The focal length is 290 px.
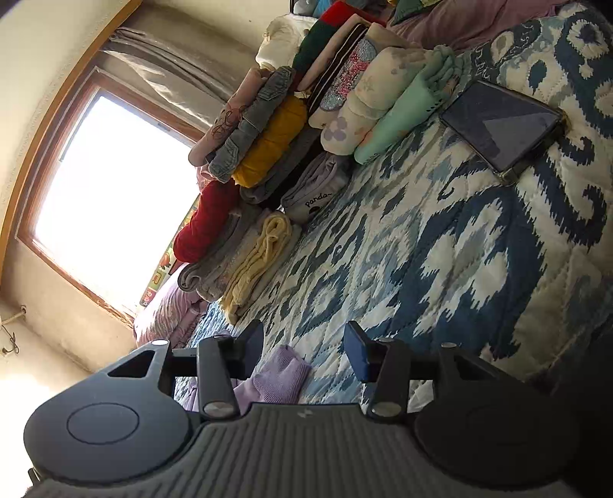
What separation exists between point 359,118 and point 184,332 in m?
1.424

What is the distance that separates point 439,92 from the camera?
269mm

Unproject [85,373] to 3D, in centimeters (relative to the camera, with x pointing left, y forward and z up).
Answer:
(197.2, 186.9, -103.5)

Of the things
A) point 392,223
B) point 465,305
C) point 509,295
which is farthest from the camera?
point 392,223

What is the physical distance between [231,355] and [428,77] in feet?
1.164

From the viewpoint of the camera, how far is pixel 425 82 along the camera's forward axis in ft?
0.873

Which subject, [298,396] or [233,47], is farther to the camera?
[233,47]

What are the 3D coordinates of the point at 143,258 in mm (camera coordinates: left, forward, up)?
(1199, 1912, 5)

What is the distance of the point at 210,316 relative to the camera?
109.7cm

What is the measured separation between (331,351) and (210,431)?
0.654 ft

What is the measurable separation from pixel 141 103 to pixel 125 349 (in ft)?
6.384

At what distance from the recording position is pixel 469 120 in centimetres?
21.6

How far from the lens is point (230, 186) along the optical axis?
517mm

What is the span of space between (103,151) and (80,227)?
63.2cm

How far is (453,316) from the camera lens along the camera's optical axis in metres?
0.148

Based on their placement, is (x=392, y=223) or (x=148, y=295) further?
(x=148, y=295)

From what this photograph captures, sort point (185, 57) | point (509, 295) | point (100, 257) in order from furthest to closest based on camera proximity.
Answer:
point (100, 257), point (185, 57), point (509, 295)

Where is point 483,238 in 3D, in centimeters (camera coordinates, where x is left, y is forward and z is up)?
(-11.3, 15.2, 1.3)

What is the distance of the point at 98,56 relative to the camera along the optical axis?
1404mm

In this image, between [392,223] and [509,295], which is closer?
[509,295]

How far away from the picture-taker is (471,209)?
0.564 ft

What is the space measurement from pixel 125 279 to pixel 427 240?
89.05 inches

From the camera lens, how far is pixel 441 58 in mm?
299
